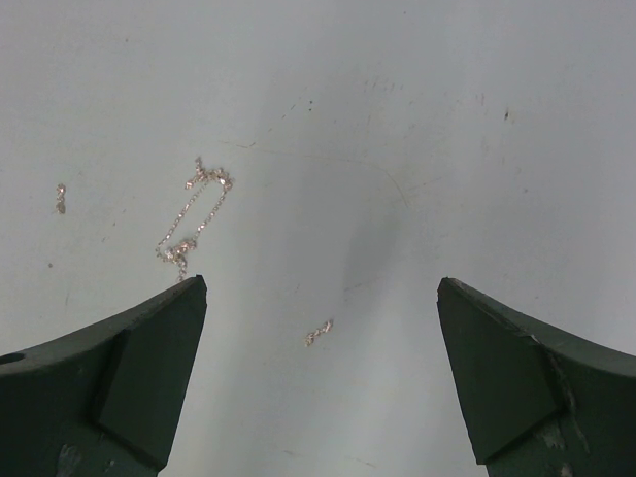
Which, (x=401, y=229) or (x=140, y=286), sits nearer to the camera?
(x=401, y=229)

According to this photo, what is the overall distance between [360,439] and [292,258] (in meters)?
0.15

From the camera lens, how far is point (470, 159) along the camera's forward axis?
0.31 m

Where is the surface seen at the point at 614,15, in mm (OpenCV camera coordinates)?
(224, -168, 299)

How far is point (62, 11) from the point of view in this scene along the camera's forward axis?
1.268 ft

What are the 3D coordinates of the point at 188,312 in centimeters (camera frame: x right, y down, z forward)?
(-4.2, 2.4, 13.0)

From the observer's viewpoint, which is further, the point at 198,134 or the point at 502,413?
the point at 198,134

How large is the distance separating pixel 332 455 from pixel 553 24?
37.3cm

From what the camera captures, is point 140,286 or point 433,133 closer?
point 433,133

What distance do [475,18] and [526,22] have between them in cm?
3.8

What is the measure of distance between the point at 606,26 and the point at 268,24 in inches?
10.49

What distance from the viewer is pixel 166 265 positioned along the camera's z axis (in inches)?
13.47

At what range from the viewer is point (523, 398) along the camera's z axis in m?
0.09

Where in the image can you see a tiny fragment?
[318, 333]

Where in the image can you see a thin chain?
(191,219)

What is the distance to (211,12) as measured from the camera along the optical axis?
0.36 metres

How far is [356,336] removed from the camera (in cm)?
31.0

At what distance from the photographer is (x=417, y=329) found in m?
0.30

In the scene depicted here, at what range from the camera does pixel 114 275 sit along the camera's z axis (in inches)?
13.77
